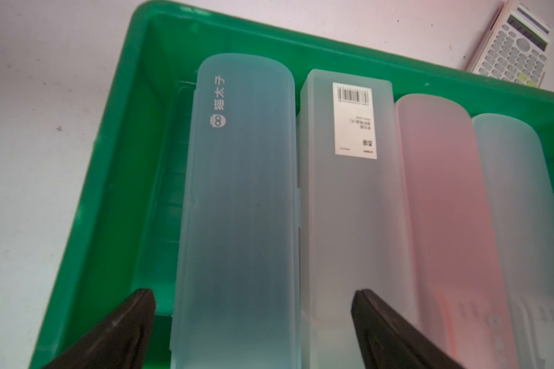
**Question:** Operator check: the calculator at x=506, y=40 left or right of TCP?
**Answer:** Right.

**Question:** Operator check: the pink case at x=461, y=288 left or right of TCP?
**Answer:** Right.

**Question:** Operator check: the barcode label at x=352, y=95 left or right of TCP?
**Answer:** Right.

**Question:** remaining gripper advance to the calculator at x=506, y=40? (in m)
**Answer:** About 0.25 meters.

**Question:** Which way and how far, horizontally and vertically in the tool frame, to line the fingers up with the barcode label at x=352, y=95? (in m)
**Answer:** 0.07 meters right / 0.07 meters up.

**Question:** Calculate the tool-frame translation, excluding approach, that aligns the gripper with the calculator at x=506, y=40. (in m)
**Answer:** 0.31 meters right / 0.12 meters up.

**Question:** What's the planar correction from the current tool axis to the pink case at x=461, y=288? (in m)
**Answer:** 0.14 meters right / 0.04 meters down.

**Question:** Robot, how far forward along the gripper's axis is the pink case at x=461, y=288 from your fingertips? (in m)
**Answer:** About 0.04 meters.

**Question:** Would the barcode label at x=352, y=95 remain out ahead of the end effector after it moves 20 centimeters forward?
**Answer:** No.

